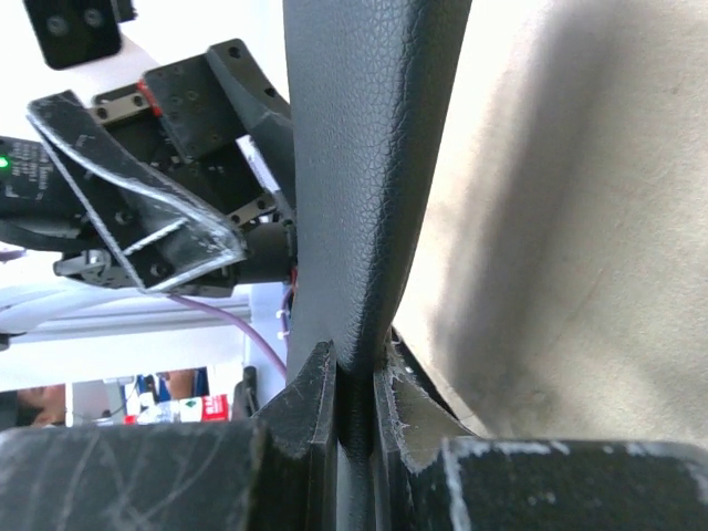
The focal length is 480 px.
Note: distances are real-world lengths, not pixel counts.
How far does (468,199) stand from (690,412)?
0.13 meters

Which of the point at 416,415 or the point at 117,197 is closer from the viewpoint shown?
the point at 416,415

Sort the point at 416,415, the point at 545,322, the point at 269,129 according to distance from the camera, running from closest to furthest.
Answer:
the point at 416,415 → the point at 545,322 → the point at 269,129

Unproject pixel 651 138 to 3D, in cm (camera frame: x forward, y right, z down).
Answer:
(13.7, 8.6, -3.7)

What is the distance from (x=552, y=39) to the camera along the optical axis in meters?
0.17

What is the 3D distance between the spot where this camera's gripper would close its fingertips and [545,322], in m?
0.08

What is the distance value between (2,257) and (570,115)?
1.377 feet

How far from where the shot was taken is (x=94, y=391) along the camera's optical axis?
3.970ft

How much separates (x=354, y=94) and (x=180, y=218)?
13.0 centimetres

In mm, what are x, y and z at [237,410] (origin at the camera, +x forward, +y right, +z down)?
(823, -200, 249)

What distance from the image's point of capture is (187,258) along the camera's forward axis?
0.22m

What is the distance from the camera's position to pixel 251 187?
11.39 inches

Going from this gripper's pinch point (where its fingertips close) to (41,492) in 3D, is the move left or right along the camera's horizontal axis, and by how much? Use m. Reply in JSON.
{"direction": "left", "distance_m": 0.021}

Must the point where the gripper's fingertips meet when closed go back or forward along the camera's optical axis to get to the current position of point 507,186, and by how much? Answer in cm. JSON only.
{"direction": "forward", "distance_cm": 5.1}

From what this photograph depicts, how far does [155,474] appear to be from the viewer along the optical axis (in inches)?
1.22

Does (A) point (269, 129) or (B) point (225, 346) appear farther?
(B) point (225, 346)

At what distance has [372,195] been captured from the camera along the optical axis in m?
0.10

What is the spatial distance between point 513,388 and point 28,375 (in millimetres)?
1076

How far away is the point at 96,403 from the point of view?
1211mm

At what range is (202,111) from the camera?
0.27 m

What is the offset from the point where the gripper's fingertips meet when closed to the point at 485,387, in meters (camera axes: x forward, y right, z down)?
(0.073, 0.059, 0.029)

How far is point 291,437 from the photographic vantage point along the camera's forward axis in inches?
2.94

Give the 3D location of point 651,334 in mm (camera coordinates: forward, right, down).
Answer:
(140, 89, 21)

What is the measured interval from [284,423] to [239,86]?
224 millimetres

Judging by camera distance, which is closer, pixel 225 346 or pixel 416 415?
pixel 416 415

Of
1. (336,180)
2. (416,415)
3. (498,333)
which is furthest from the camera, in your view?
(498,333)

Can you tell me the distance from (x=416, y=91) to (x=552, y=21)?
0.394ft
